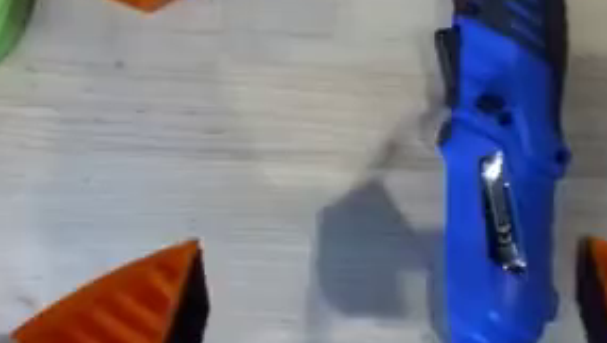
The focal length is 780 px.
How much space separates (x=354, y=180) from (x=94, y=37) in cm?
14.2

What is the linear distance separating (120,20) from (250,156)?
0.090 metres

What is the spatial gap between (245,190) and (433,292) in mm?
102

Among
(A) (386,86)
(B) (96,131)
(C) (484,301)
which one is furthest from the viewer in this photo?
(B) (96,131)

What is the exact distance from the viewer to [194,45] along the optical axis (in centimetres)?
37.9

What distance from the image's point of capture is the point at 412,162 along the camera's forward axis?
361 millimetres

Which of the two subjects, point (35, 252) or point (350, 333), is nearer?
point (350, 333)

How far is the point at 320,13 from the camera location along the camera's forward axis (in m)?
0.368

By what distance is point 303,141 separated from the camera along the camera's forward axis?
14.61 inches

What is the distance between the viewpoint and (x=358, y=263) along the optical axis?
14.49 inches

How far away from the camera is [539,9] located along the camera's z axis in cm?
31.4

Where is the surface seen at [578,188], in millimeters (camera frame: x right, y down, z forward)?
(126, 8, 347)

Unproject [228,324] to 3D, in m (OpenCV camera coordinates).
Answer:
(-0.036, 0.075, 0.381)

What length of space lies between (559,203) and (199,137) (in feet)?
0.566

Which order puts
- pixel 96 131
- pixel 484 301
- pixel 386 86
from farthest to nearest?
pixel 96 131 > pixel 386 86 > pixel 484 301

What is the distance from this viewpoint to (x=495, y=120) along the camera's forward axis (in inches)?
12.36

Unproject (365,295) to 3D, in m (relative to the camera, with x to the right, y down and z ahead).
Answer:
(0.030, 0.059, 0.368)

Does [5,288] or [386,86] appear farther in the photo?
[5,288]

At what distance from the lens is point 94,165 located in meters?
0.391

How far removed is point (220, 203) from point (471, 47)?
14.1 cm

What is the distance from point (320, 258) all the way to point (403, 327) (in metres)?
0.051

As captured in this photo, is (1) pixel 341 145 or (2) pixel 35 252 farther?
(2) pixel 35 252

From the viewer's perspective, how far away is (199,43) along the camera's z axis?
0.379 metres
